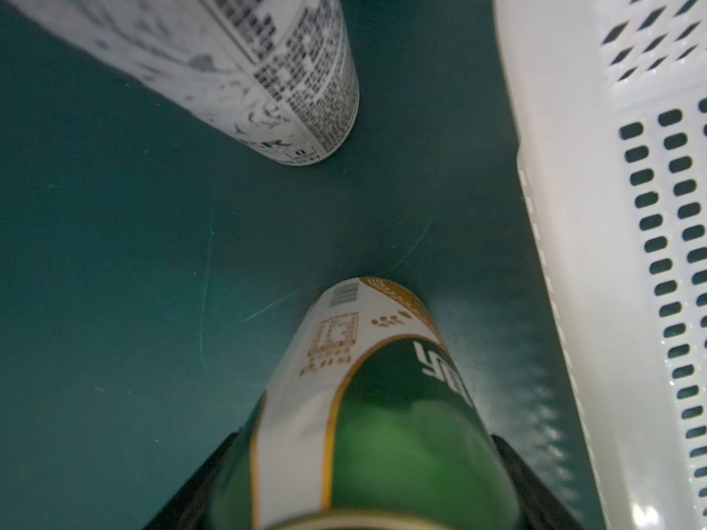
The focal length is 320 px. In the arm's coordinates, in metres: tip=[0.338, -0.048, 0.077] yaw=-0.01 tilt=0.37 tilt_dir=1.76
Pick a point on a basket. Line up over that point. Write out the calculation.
Basket: at (670, 95)
Where the gripper would land: (375, 364)
Offset right in the image ≈ 0.121 m
Offset up in the image ≈ 0.113 m
Image right, in the arm's axes = (cos(yaw), sin(yaw)) = (cos(-0.01), sin(-0.01)) = (1.000, -0.010)
Image up, in the arm's axes = (-sin(yaw), cos(yaw)) = (0.010, 1.000)
Move = offset right × image right + offset up × image up = 0.121 × (1.000, -0.010) + 0.113 × (0.010, 1.000) = (0.122, 0.112) m
Target = tip + move = (0.338, -0.048) + (0.122, 0.112) = (0.460, 0.064) m
Length of the move = √(0.122² + 0.112²) = 0.166 m
Lined up before the move (within 0.02 m)? 0.166 ≥ 0.02, so no
